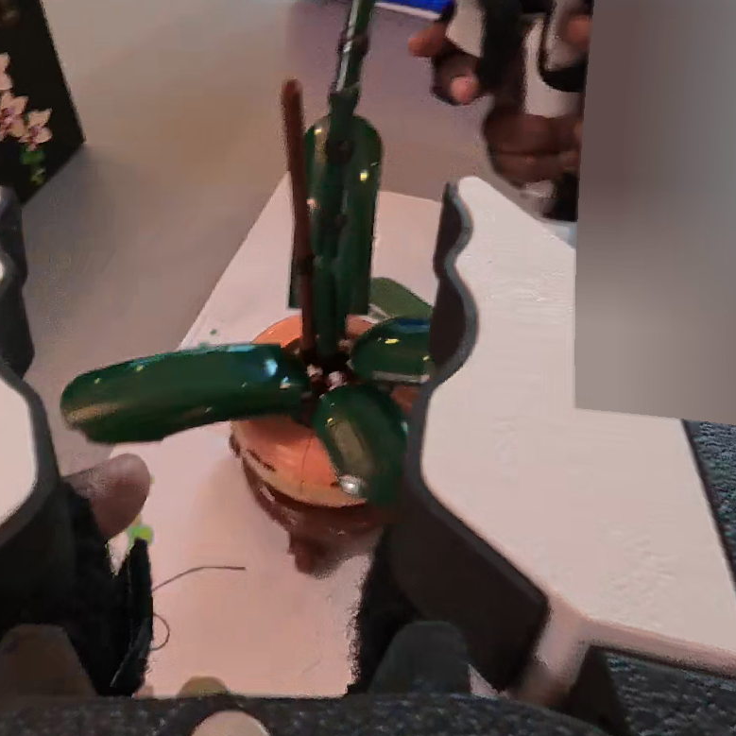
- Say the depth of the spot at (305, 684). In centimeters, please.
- 30.9 centimeters
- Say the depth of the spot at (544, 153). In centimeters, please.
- 33.4 centimeters
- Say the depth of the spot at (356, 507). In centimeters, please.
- 31.7 centimeters
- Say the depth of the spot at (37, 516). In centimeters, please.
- 7.0 centimeters
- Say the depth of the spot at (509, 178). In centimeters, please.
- 35.3 centimeters
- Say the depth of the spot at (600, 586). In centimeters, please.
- 7.2 centimeters
